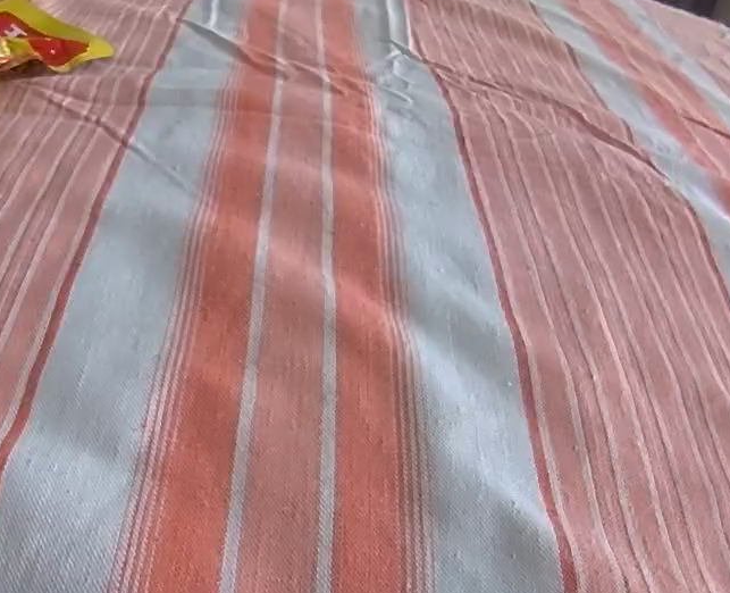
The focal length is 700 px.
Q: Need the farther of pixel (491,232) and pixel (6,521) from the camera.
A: pixel (491,232)
